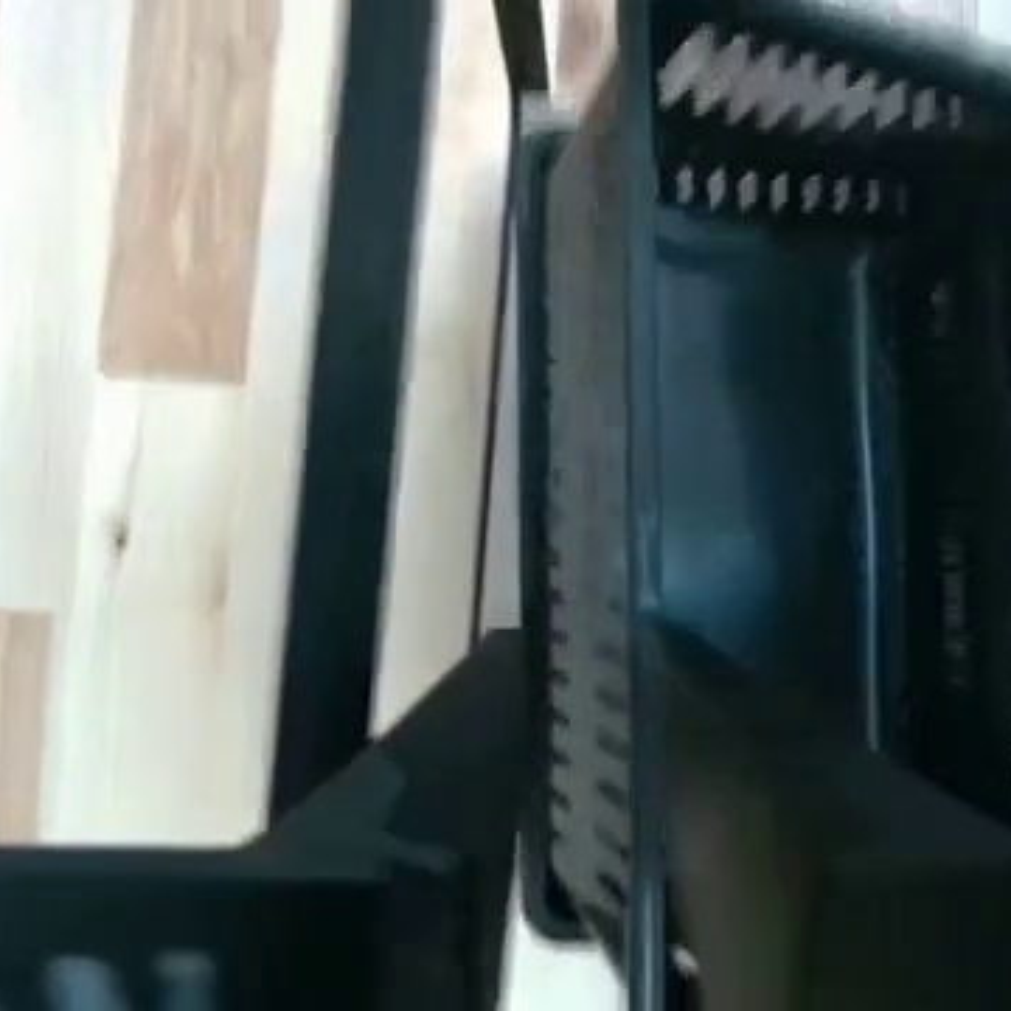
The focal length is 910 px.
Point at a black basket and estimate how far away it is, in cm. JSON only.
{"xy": [832, 405], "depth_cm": 19.9}
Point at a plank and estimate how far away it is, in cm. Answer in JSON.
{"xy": [158, 248], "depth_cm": 28.0}
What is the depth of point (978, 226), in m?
0.186
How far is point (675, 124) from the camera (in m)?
0.162
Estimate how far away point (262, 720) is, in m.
0.271
